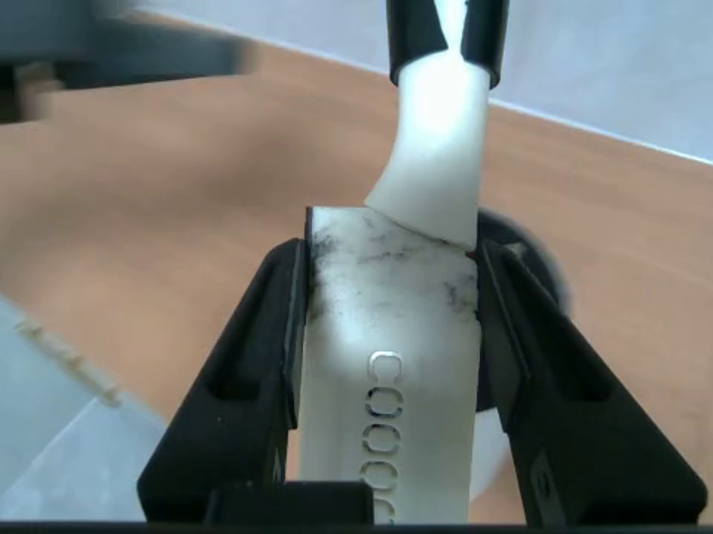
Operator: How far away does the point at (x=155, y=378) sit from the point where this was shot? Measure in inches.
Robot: The camera is 19.0in from the point at (x=155, y=378).
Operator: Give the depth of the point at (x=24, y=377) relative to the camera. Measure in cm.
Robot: It's about 106.3cm away.
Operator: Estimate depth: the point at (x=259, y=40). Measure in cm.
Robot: 91.0cm from the camera.
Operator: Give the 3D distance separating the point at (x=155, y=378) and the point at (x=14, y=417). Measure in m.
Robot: Best guess: 0.857m.
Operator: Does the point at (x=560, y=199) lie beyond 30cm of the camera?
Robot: Yes
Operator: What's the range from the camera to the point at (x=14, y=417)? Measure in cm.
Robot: Depth: 107.8cm.
